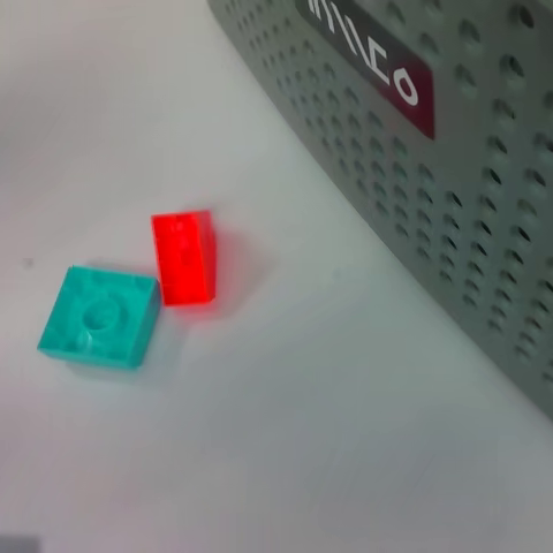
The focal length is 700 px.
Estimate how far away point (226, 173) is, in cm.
27.0
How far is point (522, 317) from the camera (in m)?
0.172
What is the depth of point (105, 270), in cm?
25.4
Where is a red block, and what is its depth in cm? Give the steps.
Location: (184, 235)
Endpoints: (181, 213), (190, 303)
Size in pixels = sqrt((190 - 181)^2 + (303 - 213)^2) = 90 px
Real size ≈ 3.0 cm
Distance from the camera = focal length * real size / size in pixels = 700 * 3.0 / 90 = 23.3 cm
